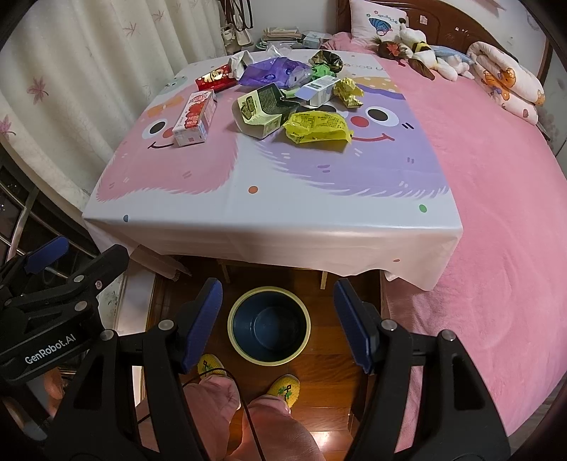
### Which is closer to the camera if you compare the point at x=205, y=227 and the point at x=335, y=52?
point at x=205, y=227

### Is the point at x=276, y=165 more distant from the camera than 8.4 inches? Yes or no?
Yes

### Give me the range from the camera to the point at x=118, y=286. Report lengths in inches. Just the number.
24.4

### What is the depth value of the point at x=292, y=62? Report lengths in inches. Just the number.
14.5

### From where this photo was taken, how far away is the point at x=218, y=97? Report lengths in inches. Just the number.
16.8

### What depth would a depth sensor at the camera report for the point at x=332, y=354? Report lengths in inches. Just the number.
28.5

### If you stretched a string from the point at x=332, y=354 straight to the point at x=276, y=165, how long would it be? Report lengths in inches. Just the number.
29.9

